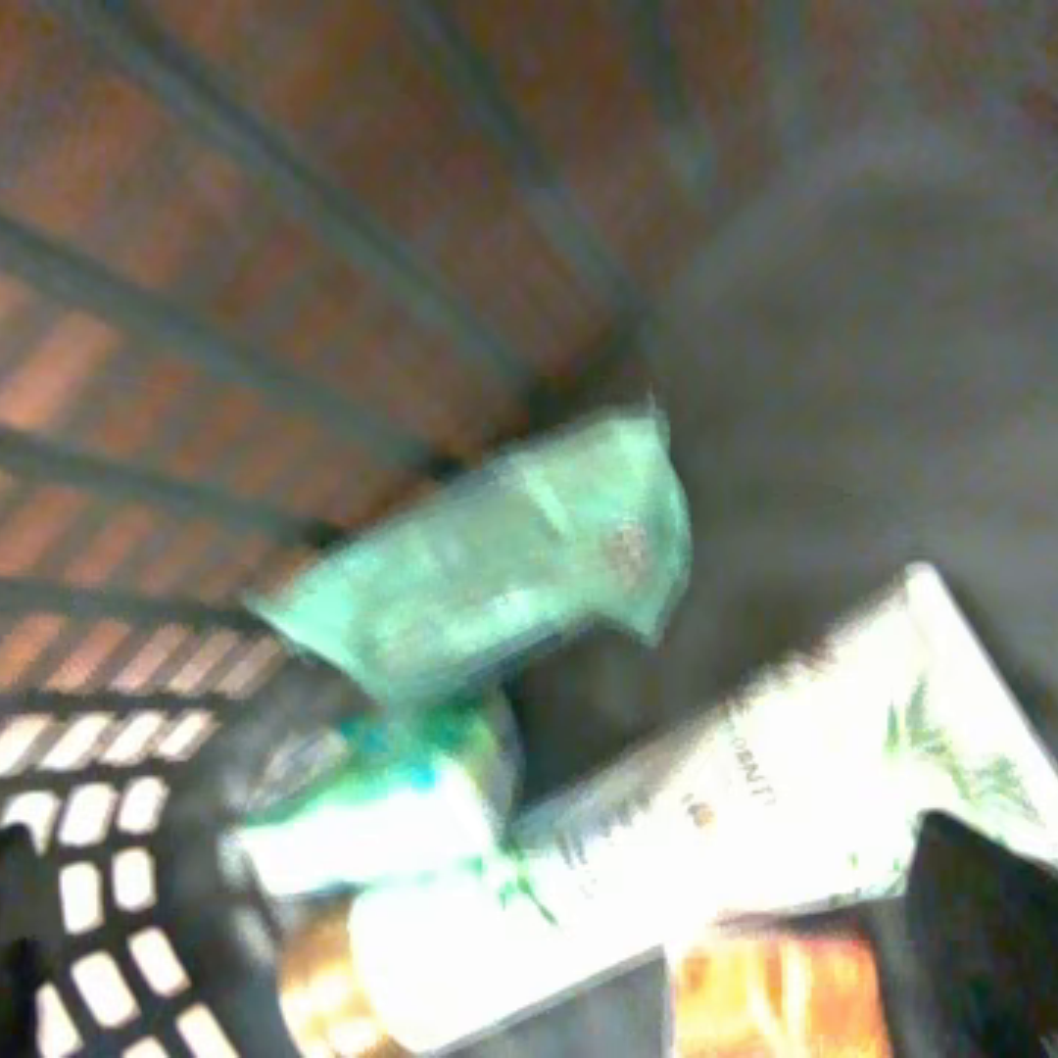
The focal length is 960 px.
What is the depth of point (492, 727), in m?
0.28
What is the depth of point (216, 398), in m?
0.19
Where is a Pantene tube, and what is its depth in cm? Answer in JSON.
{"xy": [753, 821], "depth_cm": 26.0}
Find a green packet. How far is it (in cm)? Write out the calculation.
Location: (545, 548)
Opposite edges: (275, 625), (686, 512)
Apparent size = √((686 - 275)² + (625 - 512)²) = 426 px
Actual size ≈ 12.2 cm
Distance from the camera = focal length · actual size / apparent size = 960 · 12.2 / 426 = 27.5 cm
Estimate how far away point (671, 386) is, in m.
0.29
